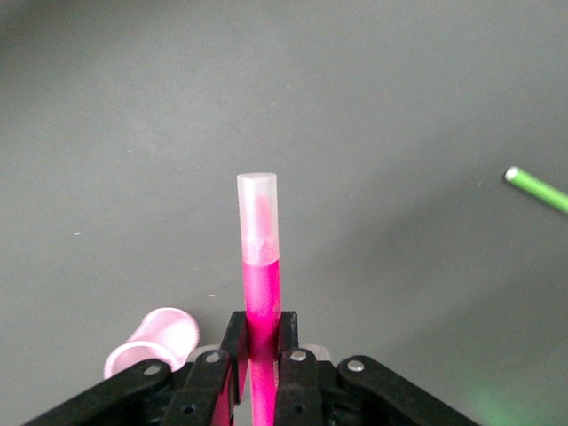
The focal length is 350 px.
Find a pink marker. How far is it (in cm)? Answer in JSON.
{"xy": [257, 186], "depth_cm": 13.7}
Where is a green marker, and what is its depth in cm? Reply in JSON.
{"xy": [516, 177], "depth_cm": 44.7}
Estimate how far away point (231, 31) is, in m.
0.420
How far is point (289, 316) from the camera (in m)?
0.154
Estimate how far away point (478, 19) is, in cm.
42.1
